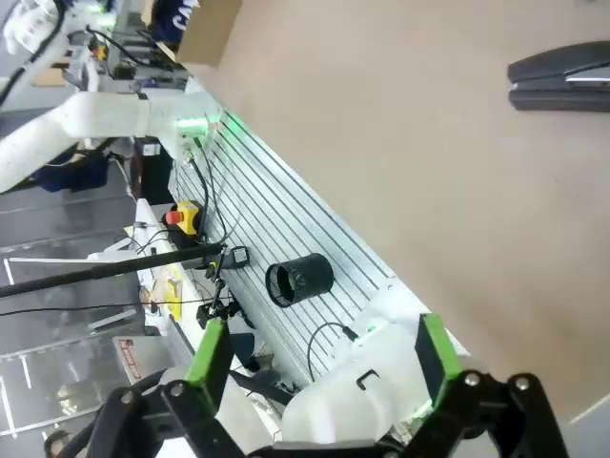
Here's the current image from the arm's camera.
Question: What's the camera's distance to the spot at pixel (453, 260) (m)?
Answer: 0.314 m or so.

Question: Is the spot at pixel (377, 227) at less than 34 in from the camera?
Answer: Yep

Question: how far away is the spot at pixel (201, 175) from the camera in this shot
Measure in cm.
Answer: It's roughly 85.0 cm from the lens.

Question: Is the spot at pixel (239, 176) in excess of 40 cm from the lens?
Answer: Yep

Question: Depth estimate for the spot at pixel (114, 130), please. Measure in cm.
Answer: 69.7 cm or so.

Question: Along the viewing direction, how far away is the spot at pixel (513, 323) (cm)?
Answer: Its depth is about 27.3 cm.

